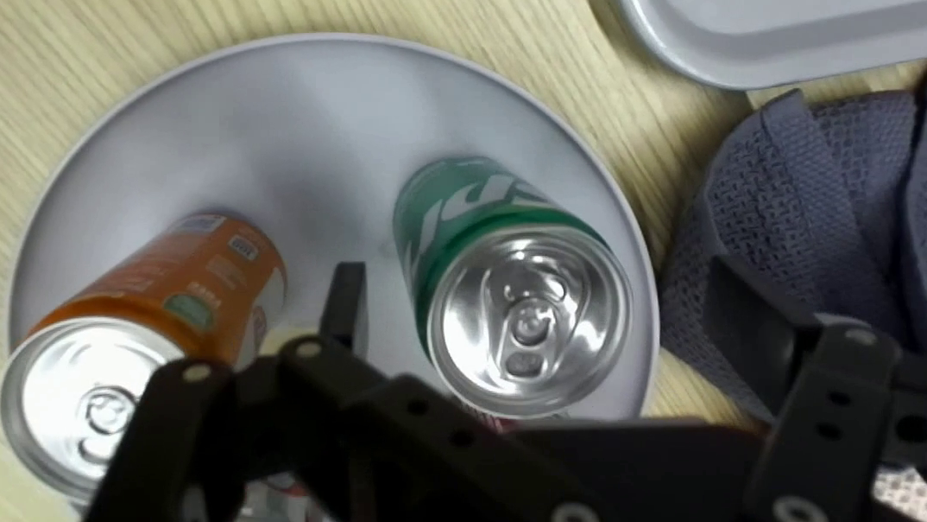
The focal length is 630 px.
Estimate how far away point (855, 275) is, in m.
0.254
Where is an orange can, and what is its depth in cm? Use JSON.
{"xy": [179, 272], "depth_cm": 18.5}
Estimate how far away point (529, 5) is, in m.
0.243
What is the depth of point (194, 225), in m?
0.232
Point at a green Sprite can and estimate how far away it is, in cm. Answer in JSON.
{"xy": [464, 193], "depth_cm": 19.0}
